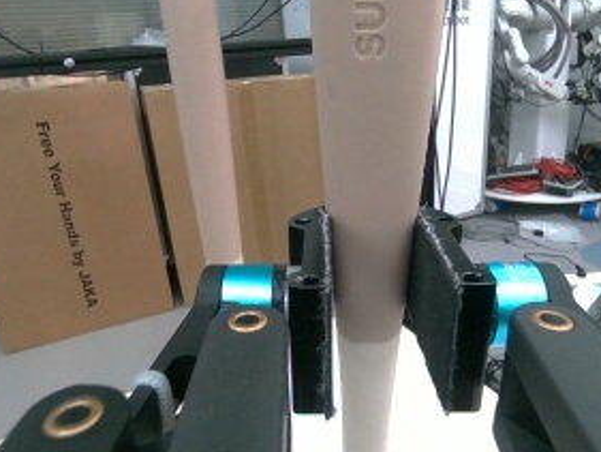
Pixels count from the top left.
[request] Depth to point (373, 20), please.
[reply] In this image, the depth of point (373, 20) is roughly 0.074 metres.
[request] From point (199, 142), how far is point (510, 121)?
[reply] Straight-line distance, point (199, 142) to point (510, 121): 2.980 metres.
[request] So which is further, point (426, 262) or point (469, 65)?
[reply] In terms of distance to the camera, between point (426, 262) and point (469, 65) the larger belongs to point (469, 65).
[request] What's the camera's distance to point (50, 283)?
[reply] The depth at point (50, 283) is 1.776 metres.
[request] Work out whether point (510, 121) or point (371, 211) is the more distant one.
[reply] In terms of distance to the camera, between point (510, 121) and point (371, 211) the larger belongs to point (510, 121).
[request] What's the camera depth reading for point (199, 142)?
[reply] In this image, the depth of point (199, 142) is roughly 0.151 metres.
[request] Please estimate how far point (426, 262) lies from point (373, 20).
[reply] Point (373, 20) lies at a distance from point (426, 262) of about 0.045 metres.
